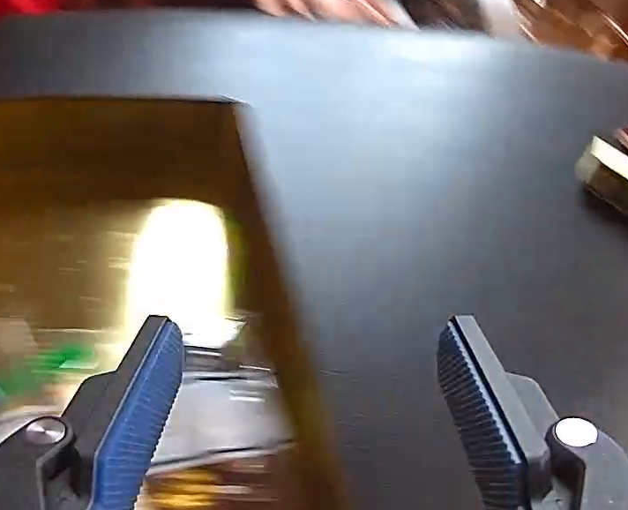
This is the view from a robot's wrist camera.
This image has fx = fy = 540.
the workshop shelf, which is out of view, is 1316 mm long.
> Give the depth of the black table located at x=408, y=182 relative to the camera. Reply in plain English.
Depth: 0.374 m.
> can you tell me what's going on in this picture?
a gripper with blue ridged pads is over a black table, beside a gold-brown container holding assorted blurry items with a bright reflection inside, and a small object sits off to the right.
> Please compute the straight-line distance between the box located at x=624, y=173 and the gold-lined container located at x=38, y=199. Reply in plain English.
Just about 0.432 m.
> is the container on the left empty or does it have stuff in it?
it has some things in it.
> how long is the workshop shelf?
the workshop shelf is 1316 mm long.
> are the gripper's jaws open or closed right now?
they're open
